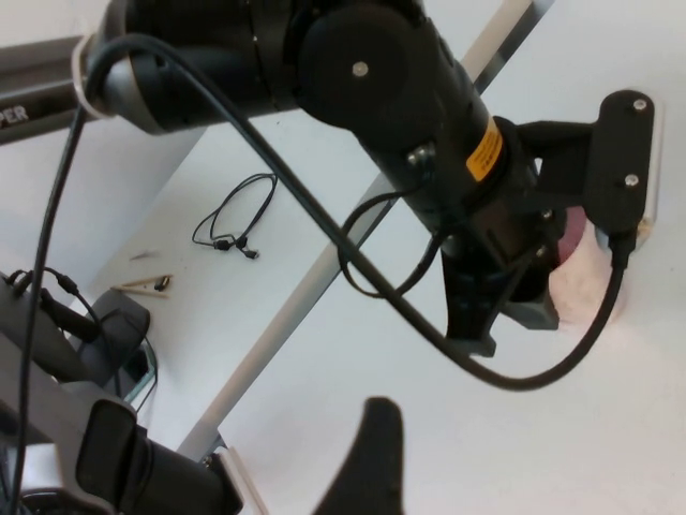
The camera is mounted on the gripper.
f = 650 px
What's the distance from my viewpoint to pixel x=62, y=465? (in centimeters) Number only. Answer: 47.5
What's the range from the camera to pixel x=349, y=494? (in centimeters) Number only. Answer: 8.3
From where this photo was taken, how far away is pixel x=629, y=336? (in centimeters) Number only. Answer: 43.3
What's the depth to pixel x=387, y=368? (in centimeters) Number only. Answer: 56.7
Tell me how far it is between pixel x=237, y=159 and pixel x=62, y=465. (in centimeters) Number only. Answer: 69.5
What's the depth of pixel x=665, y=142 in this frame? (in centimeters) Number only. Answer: 50.9
